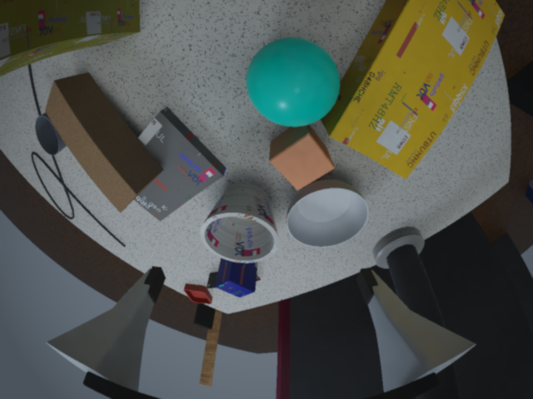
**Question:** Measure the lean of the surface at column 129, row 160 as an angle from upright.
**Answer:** 0°

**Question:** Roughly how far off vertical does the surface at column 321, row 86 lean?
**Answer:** 64°

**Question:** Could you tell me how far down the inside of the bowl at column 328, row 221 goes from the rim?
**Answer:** 30 mm

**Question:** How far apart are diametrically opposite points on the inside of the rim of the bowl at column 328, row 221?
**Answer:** 87 mm

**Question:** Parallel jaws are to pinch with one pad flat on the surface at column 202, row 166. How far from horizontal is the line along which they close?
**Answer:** 90°

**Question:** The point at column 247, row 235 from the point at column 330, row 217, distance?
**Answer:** 104 mm

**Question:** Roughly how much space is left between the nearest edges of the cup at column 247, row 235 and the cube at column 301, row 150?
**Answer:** 37 mm

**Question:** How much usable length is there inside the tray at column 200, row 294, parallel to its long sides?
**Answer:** 67 mm

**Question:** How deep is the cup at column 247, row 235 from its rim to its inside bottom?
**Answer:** 56 mm

